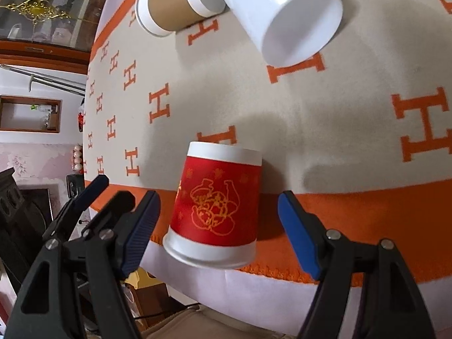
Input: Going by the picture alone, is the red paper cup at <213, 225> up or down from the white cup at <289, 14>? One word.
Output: Down.
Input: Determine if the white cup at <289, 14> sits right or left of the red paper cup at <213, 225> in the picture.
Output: Right.
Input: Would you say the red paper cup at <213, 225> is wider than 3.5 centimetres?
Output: Yep.
